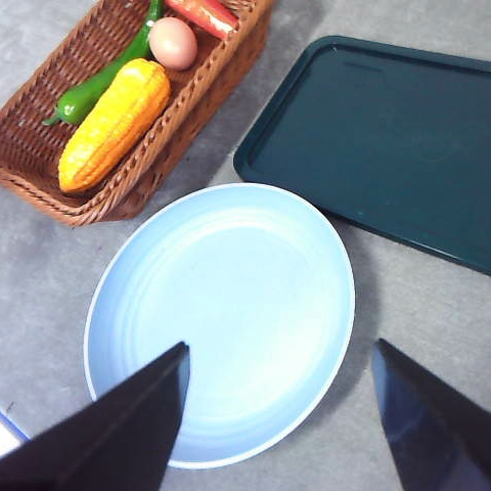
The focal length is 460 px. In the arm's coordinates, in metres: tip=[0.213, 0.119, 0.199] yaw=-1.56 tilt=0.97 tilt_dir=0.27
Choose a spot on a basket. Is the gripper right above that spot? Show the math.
Basket: at (21, 143)
Where the gripper would land: (388, 448)
Error right in the image ≈ -0.308 m
Error up in the image ≈ 0.274 m
Image right, in the arm's axes = (cos(yaw), sin(yaw)) = (cos(-1.56), sin(-1.56)) = (0.011, -1.000)
Image up, in the arm's axes = (-sin(yaw), cos(yaw)) = (1.000, 0.011)
Move = error right × image right + error up × image up = -0.308 × (0.011, -1.000) + 0.274 × (1.000, 0.011) = (0.271, 0.311) m
New position = tip + move = (0.213, 0.119) + (0.271, 0.311) = (0.484, 0.430) m
Distance to move = √(0.271² + 0.311²) = 0.413 m
Lined up (within 0.02 m)? 0.413 ≥ 0.02, so no
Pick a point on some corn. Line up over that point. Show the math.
Corn: at (114, 122)
Where the gripper would land: (388, 448)
Error right in the image ≈ -0.191 m
Error up in the image ≈ 0.256 m
Image right, in the arm's axes = (cos(yaw), sin(yaw)) = (cos(-1.56), sin(-1.56)) = (0.011, -1.000)
Image up, in the arm's axes = (-sin(yaw), cos(yaw)) = (1.000, 0.011)
Move = error right × image right + error up × image up = -0.191 × (0.011, -1.000) + 0.256 × (1.000, 0.011) = (0.254, 0.194) m
New position = tip + move = (0.213, 0.119) + (0.254, 0.194) = (0.467, 0.313) m
Distance to move = √(0.254² + 0.194²) = 0.320 m
Lined up already (within 0.02 m)? 0.320 ≥ 0.02, so no
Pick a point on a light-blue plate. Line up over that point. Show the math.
Light-blue plate: at (222, 296)
Where the gripper would land: (388, 448)
Error right in the image ≈ -0.108 m
Error up in the image ≈ 0.107 m
Image right, in the arm's axes = (cos(yaw), sin(yaw)) = (cos(-1.56), sin(-1.56)) = (0.011, -1.000)
Image up, in the arm's axes = (-sin(yaw), cos(yaw)) = (1.000, 0.011)
Move = error right × image right + error up × image up = -0.108 × (0.011, -1.000) + 0.107 × (1.000, 0.011) = (0.106, 0.109) m
New position = tip + move = (0.213, 0.119) + (0.106, 0.109) = (0.319, 0.228) m
Distance to move = √(0.106² + 0.109²) = 0.152 m
Lined up already (within 0.02 m)? 0.152 ≥ 0.02, so no
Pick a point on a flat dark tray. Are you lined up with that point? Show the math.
Flat dark tray: at (437, 153)
Where the gripper would land: (388, 448)
Error right in the image ≈ 0.061 m
Error up in the image ≈ 0.195 m
Image right, in the arm's axes = (cos(yaw), sin(yaw)) = (cos(-1.56), sin(-1.56)) = (0.011, -1.000)
Image up, in the arm's axes = (-sin(yaw), cos(yaw)) = (1.000, 0.011)
Move = error right × image right + error up × image up = 0.061 × (0.011, -1.000) + 0.195 × (1.000, 0.011) = (0.196, -0.059) m
New position = tip + move = (0.213, 0.119) + (0.196, -0.059) = (0.409, 0.060) m
Distance to move = √(0.196² + (-0.059)²) = 0.205 m
Lined up (within 0.02 m)? 0.205 ≥ 0.02, so no
